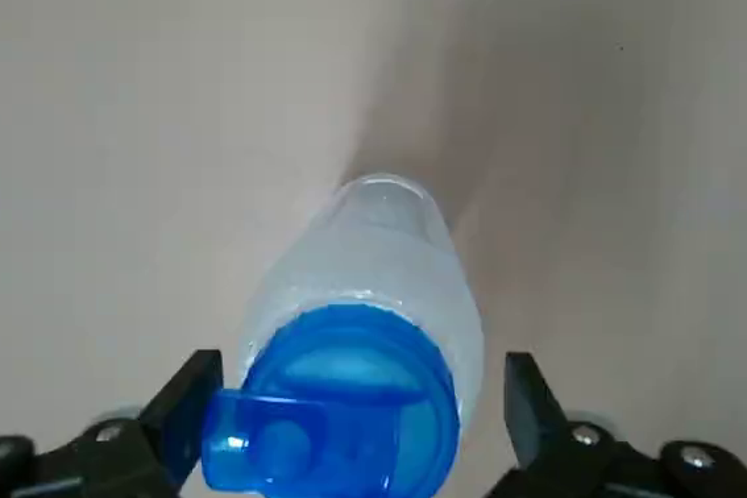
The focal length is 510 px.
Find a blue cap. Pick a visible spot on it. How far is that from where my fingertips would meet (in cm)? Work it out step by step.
Where the fingertips would meet: pixel (366, 361), depth: about 15.6 cm
Blue cap: pixel (343, 415), depth: about 12.8 cm
Forward = object depth - fingertip depth = 12.8 - 15.6 = -2.8 cm
Right of the fingertips: about -0.4 cm
Down from the fingertips: about 0.4 cm
Straight-line distance = sqrt(forward^2 + right^2 + down^2) = sqrt((-2.8)^2 + (-0.4)^2 + 0.4^2) = 2.9 cm
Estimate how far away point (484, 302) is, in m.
0.380
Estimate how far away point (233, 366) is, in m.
0.389
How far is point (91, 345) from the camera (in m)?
0.390
